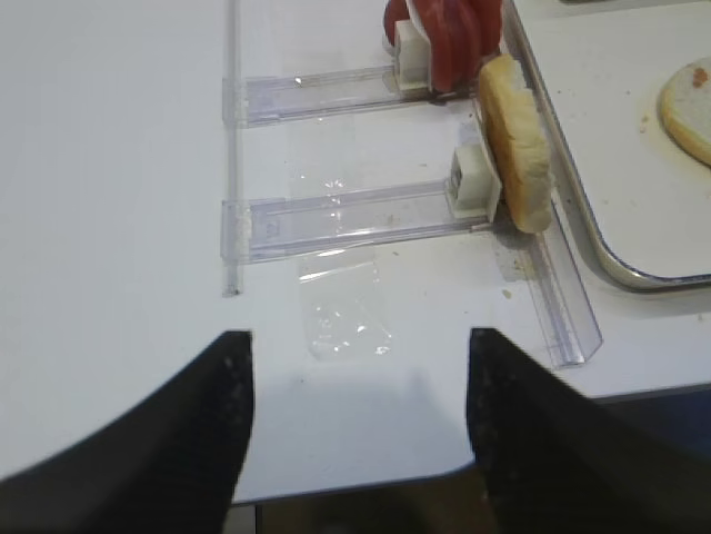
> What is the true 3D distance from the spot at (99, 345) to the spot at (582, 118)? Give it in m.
Approximately 0.310 meters.
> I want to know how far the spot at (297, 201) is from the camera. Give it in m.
That's 0.325 meters.
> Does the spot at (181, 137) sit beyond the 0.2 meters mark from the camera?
yes
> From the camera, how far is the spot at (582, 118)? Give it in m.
I'd say 0.343 meters.
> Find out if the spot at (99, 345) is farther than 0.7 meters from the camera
no
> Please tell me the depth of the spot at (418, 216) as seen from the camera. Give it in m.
I'd estimate 0.316 meters.
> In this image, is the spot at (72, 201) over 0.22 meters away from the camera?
yes
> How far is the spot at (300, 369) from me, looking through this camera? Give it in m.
Somewhere near 0.274 meters.
